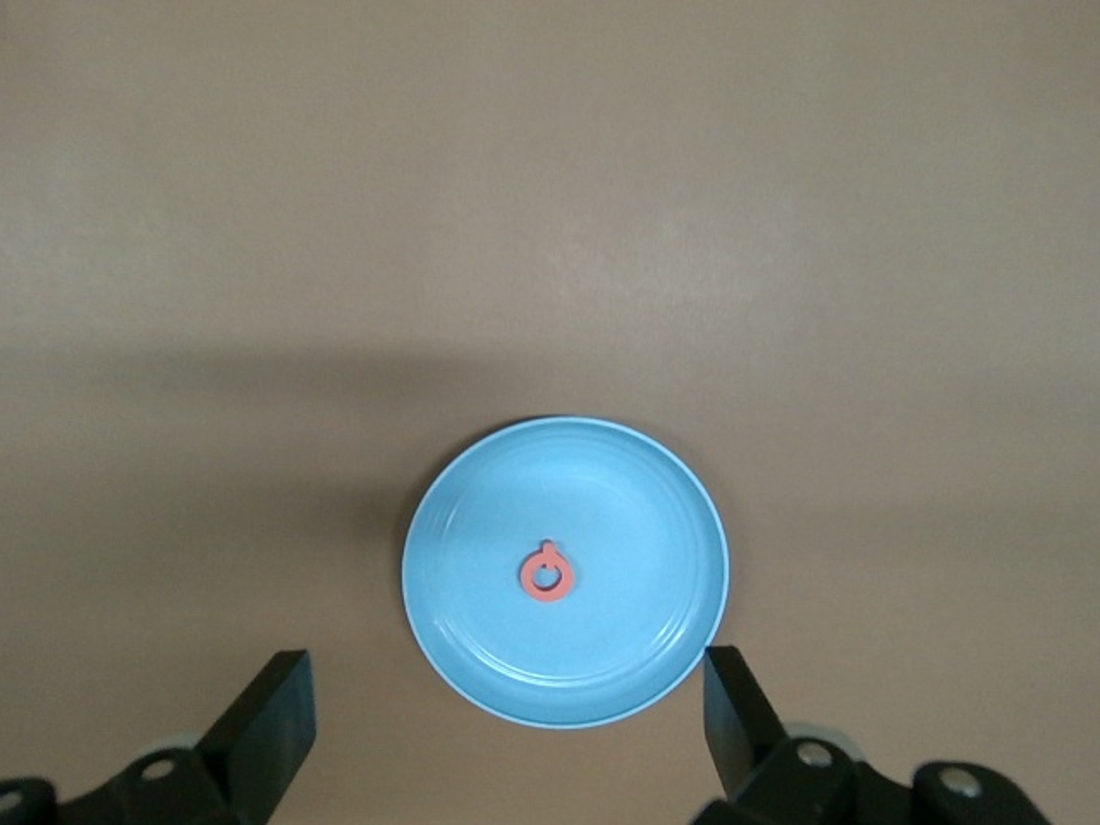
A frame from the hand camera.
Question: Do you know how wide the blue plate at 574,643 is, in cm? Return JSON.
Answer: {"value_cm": 19.6}

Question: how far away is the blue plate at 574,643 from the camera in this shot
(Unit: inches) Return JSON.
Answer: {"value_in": 16.7}

